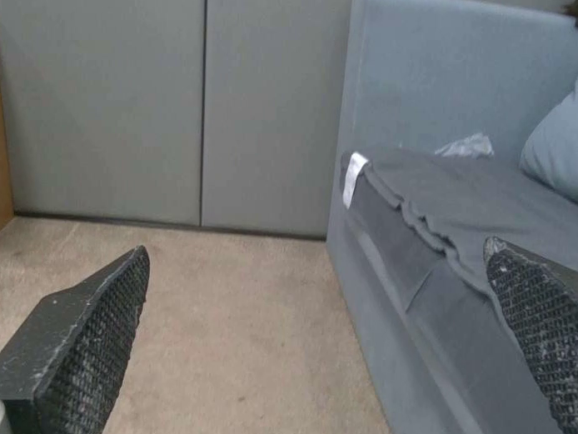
[request] Can you estimate how far point x=79, y=133 is from point x=507, y=12, in m? Format: JSON
[reply] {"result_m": 1.20}
[request] Between point x=79, y=133 and point x=223, y=311, what's closest to the camera? Format: JSON
[reply] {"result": "point x=223, y=311"}
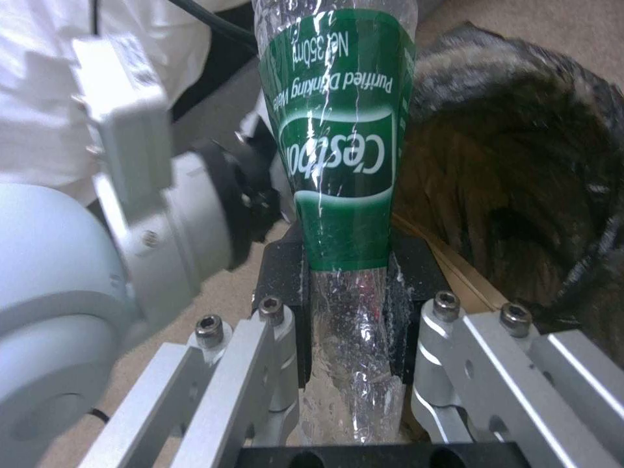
[request] Can you estimate how far point x=270, y=210 is from point x=149, y=194, in m? Format: JSON
[reply] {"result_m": 0.08}
[request] Between point x=196, y=184 and point x=162, y=159, what's closest to the camera? Format: JSON
[reply] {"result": "point x=162, y=159"}
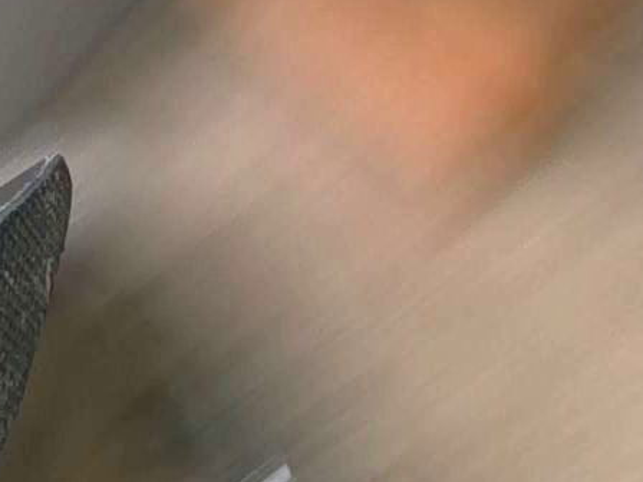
[request] Can you estimate how far point x=530, y=481 is from point x=317, y=112, in m? Format: JSON
[reply] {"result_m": 0.16}
[request] Between point x=530, y=481 and point x=317, y=112, what's closest to the camera? Format: JSON
[reply] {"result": "point x=530, y=481"}
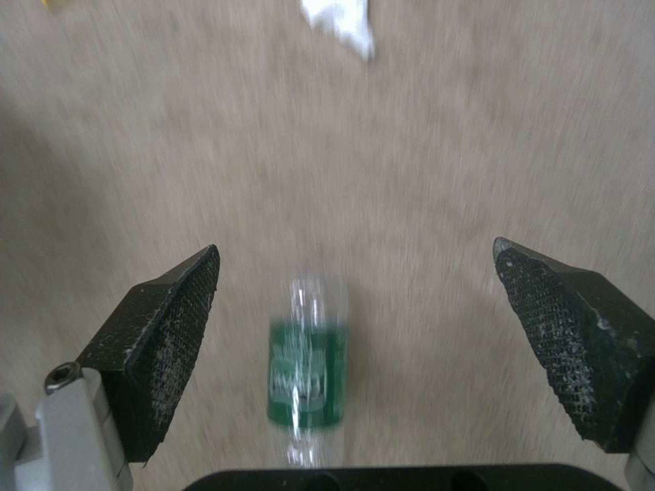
[request] Can you estimate how far point x=138, y=256 is from point x=288, y=344, in m? Format: JSON
[reply] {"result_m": 0.16}
[request] Between point x=328, y=391 and point x=351, y=429, what's closest to the camera? Format: JSON
[reply] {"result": "point x=328, y=391"}
